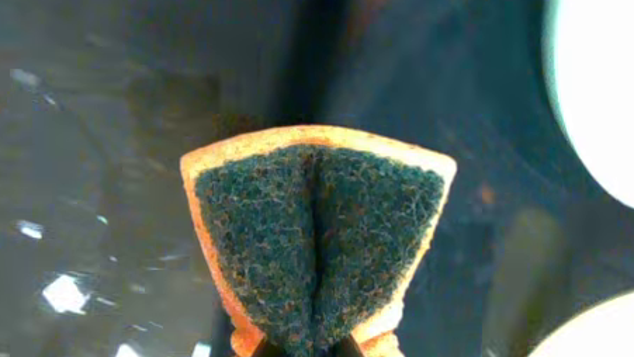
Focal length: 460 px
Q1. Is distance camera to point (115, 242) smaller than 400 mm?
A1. Yep.

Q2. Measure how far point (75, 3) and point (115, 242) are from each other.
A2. approx 81 mm

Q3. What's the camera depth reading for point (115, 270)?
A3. Maybe 163 mm.

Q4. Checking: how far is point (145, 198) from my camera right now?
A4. Point (145, 198) sits about 162 mm away.

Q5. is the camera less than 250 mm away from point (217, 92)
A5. Yep.

